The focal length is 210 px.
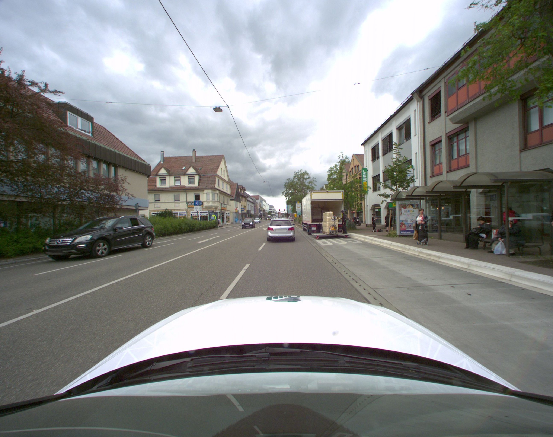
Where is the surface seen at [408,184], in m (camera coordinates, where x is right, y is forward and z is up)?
(10.02, 16.16, 2.55)

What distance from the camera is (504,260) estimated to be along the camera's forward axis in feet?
19.3

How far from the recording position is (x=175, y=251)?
9426 mm

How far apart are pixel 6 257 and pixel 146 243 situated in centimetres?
498

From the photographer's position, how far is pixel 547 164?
8.17m

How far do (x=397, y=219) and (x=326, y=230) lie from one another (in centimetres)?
440

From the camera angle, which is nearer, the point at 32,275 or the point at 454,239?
the point at 32,275

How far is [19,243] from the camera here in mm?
9311

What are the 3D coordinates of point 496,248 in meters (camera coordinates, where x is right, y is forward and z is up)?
(7.21, 6.89, -1.02)

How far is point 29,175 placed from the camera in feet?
33.5

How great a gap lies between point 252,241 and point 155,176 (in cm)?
3602

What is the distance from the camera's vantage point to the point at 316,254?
8493mm

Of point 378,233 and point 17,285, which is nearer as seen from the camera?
point 17,285

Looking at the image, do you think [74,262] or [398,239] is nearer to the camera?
[74,262]

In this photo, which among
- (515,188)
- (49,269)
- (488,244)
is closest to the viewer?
(49,269)

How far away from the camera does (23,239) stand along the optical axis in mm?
9483

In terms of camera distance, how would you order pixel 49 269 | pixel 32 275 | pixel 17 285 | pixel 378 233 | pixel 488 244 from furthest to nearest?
1. pixel 378 233
2. pixel 488 244
3. pixel 49 269
4. pixel 32 275
5. pixel 17 285

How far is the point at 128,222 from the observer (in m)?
12.2

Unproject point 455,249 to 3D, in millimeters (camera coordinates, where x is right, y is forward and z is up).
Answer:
(6611, 7816, -1183)

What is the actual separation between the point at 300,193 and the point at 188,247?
6418cm

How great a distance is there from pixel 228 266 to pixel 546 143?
13.0 m

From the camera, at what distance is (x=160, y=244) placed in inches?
498

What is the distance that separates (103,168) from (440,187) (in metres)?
26.1
